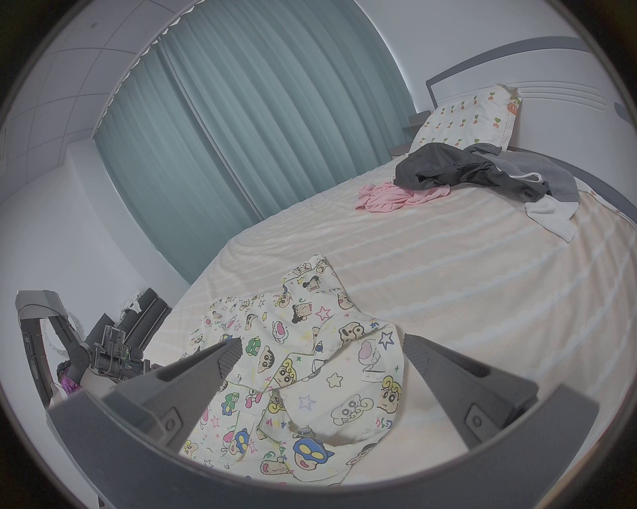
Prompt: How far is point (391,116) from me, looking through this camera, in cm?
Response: I'd estimate 116.0 cm.

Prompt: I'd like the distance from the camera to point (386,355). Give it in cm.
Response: Maybe 20.3 cm.

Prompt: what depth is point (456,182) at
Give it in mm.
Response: Roughly 419 mm from the viewpoint.

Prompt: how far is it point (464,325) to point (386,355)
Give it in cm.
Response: Approximately 11.7 cm.

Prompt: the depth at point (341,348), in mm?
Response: Maybe 249 mm.

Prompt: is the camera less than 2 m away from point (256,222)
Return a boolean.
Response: True

